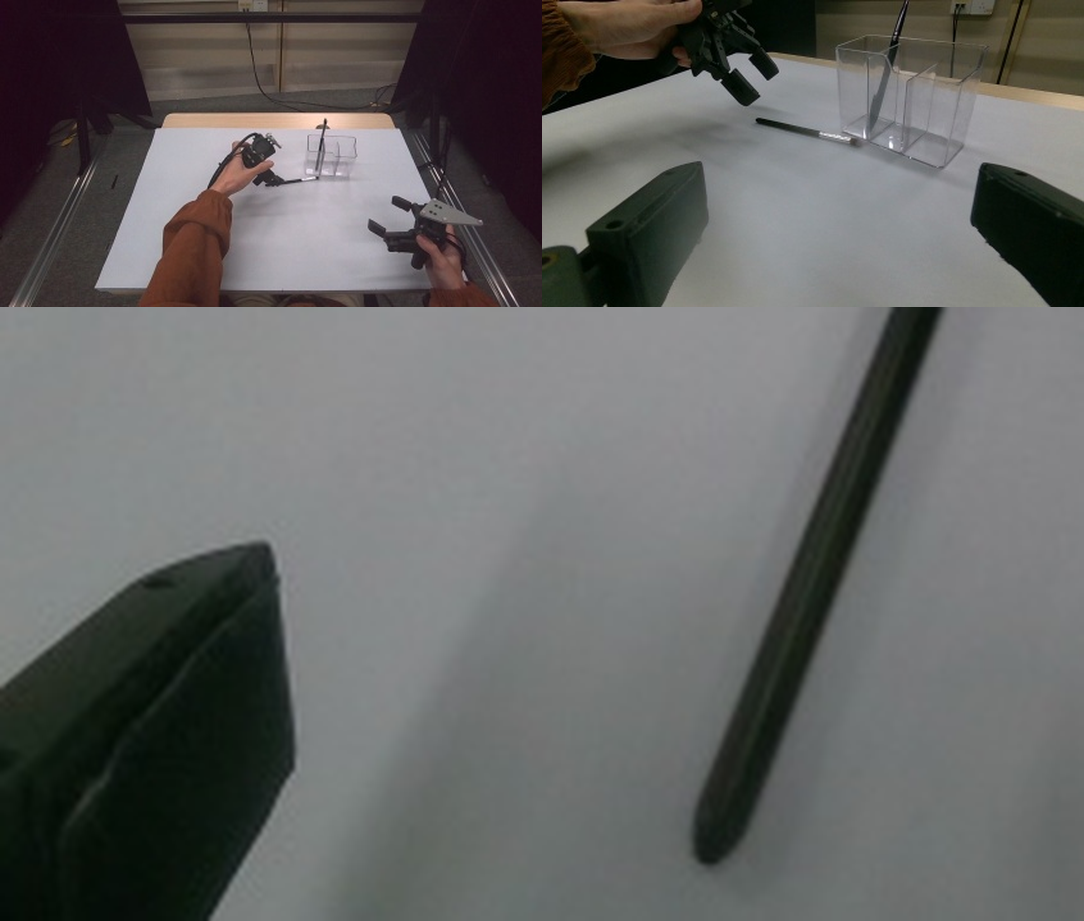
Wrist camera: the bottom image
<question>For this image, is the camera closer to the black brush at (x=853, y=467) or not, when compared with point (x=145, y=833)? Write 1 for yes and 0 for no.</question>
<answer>0</answer>
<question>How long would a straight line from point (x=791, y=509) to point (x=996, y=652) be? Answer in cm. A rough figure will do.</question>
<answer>4cm</answer>
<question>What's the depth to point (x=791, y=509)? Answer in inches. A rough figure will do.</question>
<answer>6in</answer>
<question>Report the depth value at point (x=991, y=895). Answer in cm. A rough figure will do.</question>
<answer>14cm</answer>
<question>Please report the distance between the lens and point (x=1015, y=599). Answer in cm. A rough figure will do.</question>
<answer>14cm</answer>
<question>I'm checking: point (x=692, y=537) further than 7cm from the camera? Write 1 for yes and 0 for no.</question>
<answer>1</answer>
